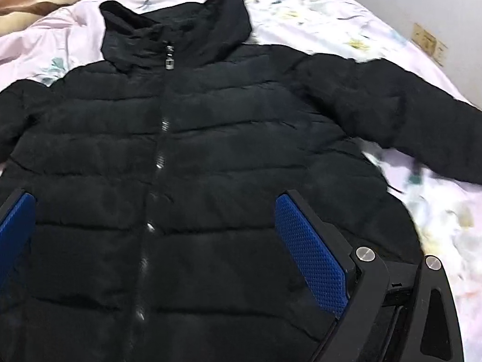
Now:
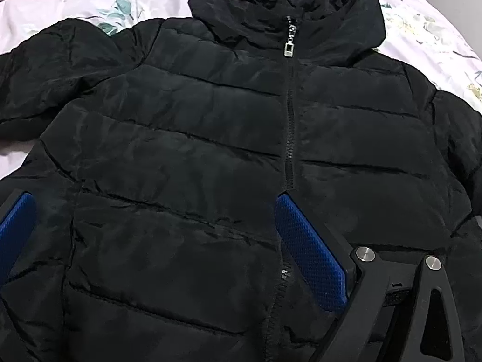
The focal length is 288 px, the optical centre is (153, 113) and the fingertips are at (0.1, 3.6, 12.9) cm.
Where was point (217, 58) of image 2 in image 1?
[117, 83]
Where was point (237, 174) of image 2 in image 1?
[131, 148]
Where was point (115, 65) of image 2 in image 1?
[50, 103]
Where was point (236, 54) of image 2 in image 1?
[130, 77]
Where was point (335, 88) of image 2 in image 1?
[205, 79]
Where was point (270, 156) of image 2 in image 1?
[151, 134]
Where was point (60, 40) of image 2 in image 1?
[14, 95]
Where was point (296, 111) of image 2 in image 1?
[171, 102]
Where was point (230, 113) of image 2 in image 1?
[125, 114]
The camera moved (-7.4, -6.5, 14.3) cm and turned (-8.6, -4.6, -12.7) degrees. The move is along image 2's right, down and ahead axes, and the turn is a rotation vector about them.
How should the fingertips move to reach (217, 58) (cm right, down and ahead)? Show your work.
In image 1: (117, 83)
Lens distortion: small
With the camera's turn undone = (117, 83) rotated by (8.6, 4.6, 12.7) degrees = (152, 34)
Shift in x = 152 - 217 = -65 px
Pixels from centre = 152 - 153 = -1 px
Depth = (focal length * move right - pixels from centre * move ahead) / shift = (288 * (-7.4) - (-1) * 14.3) / (-65) = (-2131.2 - (-14.3)) / (-65) = -2116.9 / (-65) = 32.6 cm
Right of the camera ≈ 7.5 cm
Down from the camera ≈ -6.4 cm
Offset = (right, down, depth) - fingertips = (7.5, -6.4, 32.6) - (0.1, 3.6, 12.9) = (7.4, -10.0, 19.7) cm
Would the fingertips close on that exact spot? no
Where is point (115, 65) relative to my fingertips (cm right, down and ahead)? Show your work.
In image 1: (50, 103)
Lens distortion: too large to triangulate
Depth ≈ 31.0 cm
Right of the camera = (x - centre x) * depth / focal length = (115 - 153) * 31.0 / 288 = -4.1 cm
Down from the camera = (y - centre y) * depth / focal length = (65 - 113) * 31.0 / 288 = -5.2 cm
Offset = (right, down, depth) - fingertips = (-4.1, -5.2, 31.0) - (0.1, 3.6, 12.9) = (-4.2, -8.8, 18.1) cm
Would the fingertips close on that exact spot? no
